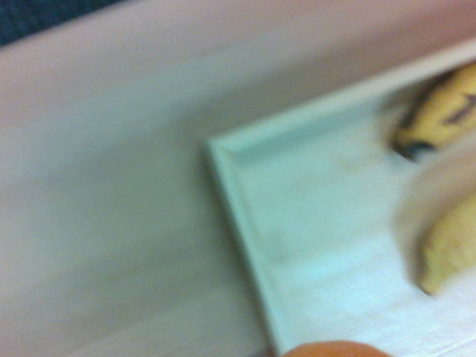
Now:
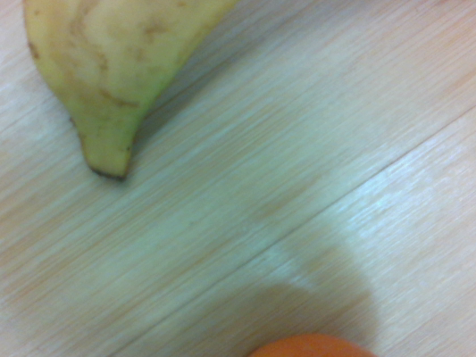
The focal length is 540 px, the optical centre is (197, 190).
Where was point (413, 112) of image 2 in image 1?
out of view
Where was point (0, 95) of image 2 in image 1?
[364, 235]
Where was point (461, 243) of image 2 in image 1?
out of view
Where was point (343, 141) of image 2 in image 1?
out of view
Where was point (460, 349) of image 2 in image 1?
out of view
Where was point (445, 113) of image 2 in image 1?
out of view
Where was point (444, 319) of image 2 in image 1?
out of view
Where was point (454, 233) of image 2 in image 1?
out of view
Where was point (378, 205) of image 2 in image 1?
out of view
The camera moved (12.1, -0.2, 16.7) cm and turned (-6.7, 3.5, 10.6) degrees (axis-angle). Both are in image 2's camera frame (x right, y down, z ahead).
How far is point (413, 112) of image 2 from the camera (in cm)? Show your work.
Match in image 1: out of view, so can't triangulate
Depth by eye ≈ 15.6 cm
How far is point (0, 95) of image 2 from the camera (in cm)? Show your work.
Match in image 1: (364, 235)
Lens distortion: small
Corrected for the turn = (364, 235) rotated by (6.7, -3.5, -10.6) degrees = (328, 144)
Disparity in x = 328 − 0 = 328 px
Pixels from centre = 328 − 197 = 131 px
Depth = (focal length × move right − pixels from centre × move ahead) / disparity = (540 × 12.1 − 131 × 16.7) / 328 = (6534 − 2187.7) / 328 = 4346.3 / 328 = 13.3 cm
